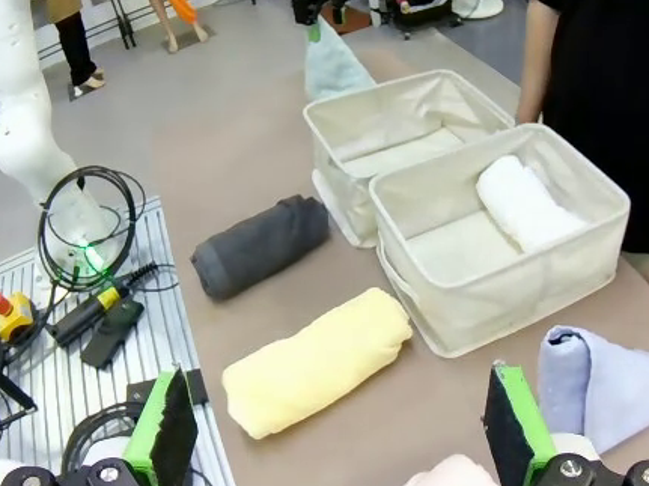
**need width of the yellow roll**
I'd say 0.090 meters.

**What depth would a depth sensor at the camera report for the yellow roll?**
0.601 meters or so.

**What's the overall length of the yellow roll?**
I'd say 0.237 meters.

